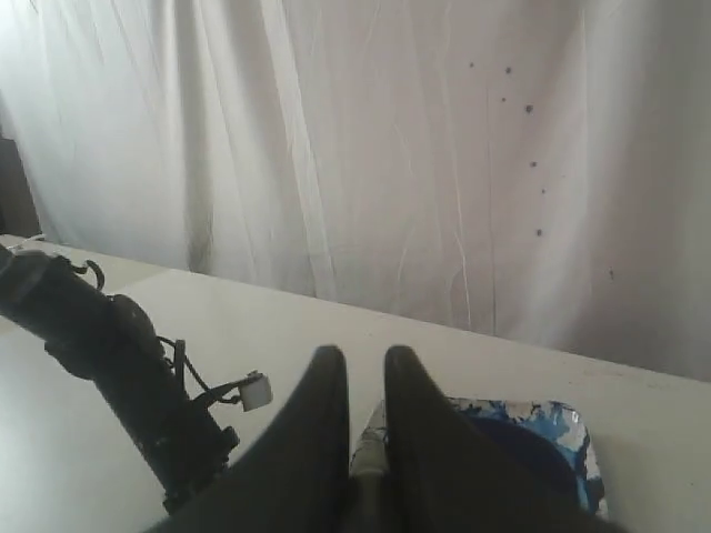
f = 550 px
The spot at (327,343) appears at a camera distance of 87.7 cm.
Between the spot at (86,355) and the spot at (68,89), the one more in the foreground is the spot at (86,355).
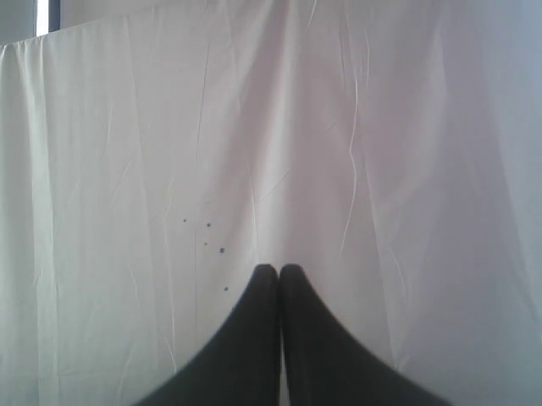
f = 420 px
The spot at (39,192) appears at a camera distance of 106.8 cm.
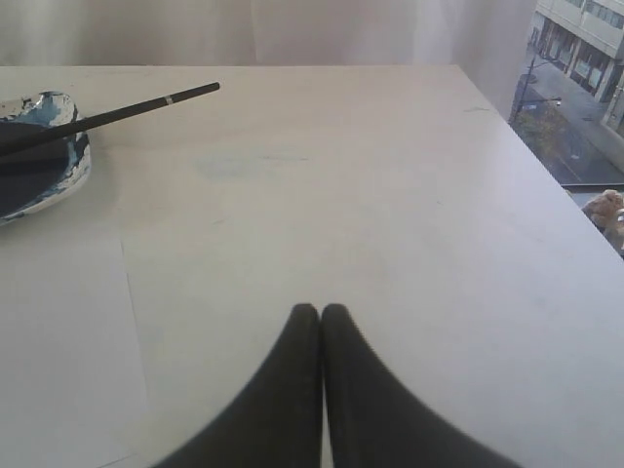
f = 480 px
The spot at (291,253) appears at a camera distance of 36.6 cm.
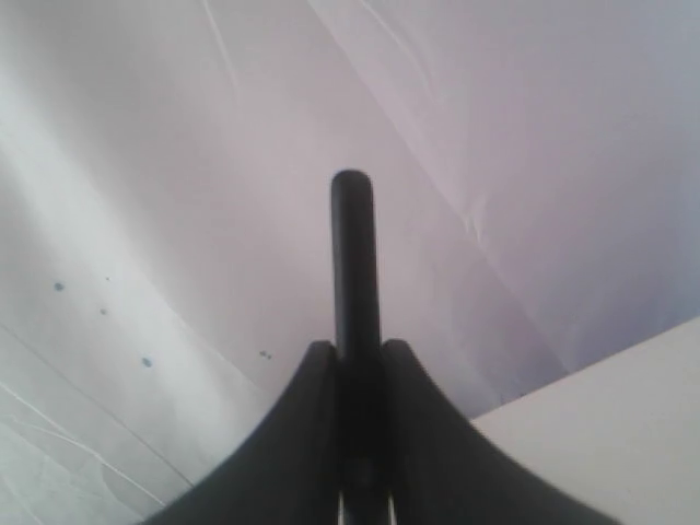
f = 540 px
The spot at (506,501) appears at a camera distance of 6.2 cm.
